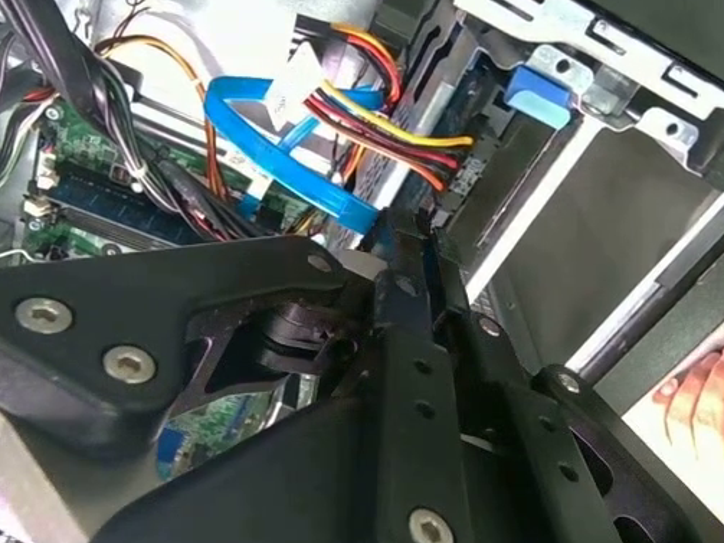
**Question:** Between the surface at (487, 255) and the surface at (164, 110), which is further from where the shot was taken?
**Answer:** The surface at (164, 110).

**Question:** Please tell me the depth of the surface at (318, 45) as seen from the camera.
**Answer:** Roughly 160 millimetres.

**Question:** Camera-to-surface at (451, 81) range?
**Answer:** Roughly 156 millimetres.

